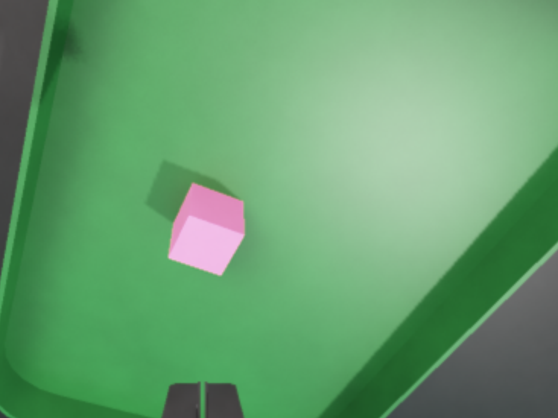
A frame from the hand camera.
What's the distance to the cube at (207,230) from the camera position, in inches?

Looks like 7.2 in.

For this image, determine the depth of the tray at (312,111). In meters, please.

Around 0.185 m.

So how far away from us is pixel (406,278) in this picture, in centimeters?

Depth: 23.5 cm.

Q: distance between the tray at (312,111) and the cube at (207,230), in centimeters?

I get 5.7 cm.

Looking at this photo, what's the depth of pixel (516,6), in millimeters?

Estimated at 171 mm.

